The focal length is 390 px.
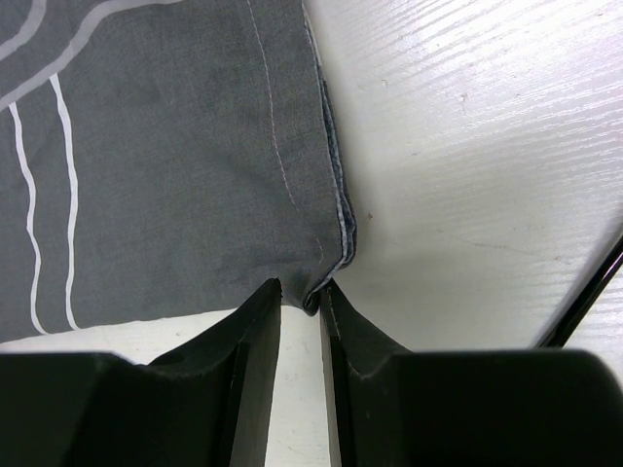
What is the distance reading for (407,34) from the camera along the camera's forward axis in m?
0.133

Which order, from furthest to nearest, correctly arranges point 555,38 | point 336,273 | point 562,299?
point 336,273
point 562,299
point 555,38

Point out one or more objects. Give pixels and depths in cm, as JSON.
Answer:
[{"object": "cloth", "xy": [175, 166], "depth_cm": 19.3}]

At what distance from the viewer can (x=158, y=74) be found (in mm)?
176

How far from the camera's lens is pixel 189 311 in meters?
0.217

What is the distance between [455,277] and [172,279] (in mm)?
148

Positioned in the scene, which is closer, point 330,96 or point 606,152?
point 606,152

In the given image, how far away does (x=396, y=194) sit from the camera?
0.495 ft

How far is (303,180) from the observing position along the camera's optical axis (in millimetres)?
163

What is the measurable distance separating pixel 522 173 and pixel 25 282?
12.89 inches

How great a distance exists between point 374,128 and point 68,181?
0.618ft

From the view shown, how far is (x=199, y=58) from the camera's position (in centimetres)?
16.5

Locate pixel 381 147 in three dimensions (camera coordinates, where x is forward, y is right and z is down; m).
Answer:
(0.148, 0.026, -0.034)

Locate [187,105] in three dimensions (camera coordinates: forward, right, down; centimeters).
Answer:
(17.6, -5.8, -6.0)

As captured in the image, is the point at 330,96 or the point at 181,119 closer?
the point at 330,96

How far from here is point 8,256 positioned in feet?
0.929

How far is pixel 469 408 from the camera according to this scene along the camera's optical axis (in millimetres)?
31

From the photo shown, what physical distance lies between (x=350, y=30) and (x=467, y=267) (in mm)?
99
